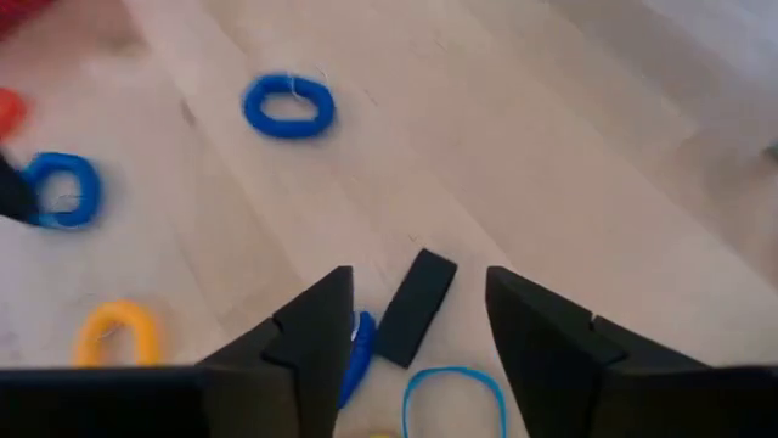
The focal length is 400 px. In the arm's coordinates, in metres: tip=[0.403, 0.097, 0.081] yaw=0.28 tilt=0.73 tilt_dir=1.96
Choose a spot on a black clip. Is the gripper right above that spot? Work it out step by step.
Black clip: at (415, 308)
Spot straight below the gripper: (426, 317)
Gap right in the image ≈ -0.005 m
Gap up in the image ≈ 0.005 m
Image right, in the arm's axes = (cos(yaw), sin(yaw)) = (cos(0.28), sin(0.28)) = (0.961, 0.276)
Image up, in the arm's axes = (-sin(yaw), cos(yaw)) = (-0.276, 0.961)
Move = gap right * image right + gap up * image up = -0.005 * (0.961, 0.276) + 0.005 * (-0.276, 0.961) = (-0.006, 0.003) m
New position = tip + move = (0.403, 0.097) + (-0.006, 0.003) = (0.397, 0.100) m
Length of the move = sqrt((-0.006)^2 + 0.003^2) = 0.007 m
Lined up (within 0.02 m)? 0.007 < 0.02, so yes
